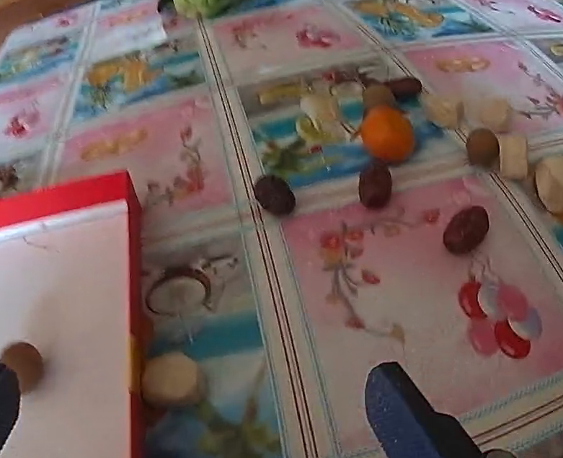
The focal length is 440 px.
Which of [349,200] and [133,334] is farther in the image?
[349,200]

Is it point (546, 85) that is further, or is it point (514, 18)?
point (514, 18)

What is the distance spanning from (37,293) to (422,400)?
0.653ft

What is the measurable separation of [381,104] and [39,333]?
237 mm

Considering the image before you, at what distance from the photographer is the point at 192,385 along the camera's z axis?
0.162 meters

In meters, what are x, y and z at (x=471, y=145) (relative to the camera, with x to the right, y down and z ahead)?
(0.110, -0.047, 0.236)

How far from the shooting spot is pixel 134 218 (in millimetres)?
226

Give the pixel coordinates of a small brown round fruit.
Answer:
(23, 364)

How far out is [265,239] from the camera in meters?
0.224

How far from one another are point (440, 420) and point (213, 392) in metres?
0.112

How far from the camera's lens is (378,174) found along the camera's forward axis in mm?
227

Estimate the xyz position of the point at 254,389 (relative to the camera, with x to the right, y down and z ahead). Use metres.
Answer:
(-0.009, 0.065, 0.171)

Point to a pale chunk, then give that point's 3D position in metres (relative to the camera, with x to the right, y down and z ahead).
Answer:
(171, 381), at (-0.042, 0.060, 0.163)

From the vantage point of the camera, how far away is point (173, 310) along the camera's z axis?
20.1 centimetres

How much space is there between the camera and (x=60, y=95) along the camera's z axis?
1.230 feet

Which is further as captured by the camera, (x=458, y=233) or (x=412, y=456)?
(x=458, y=233)

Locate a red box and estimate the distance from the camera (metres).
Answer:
(135, 319), 0.176 metres

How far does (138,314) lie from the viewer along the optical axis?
0.597 ft

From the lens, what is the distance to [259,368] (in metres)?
0.177

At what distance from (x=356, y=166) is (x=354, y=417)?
0.469 feet
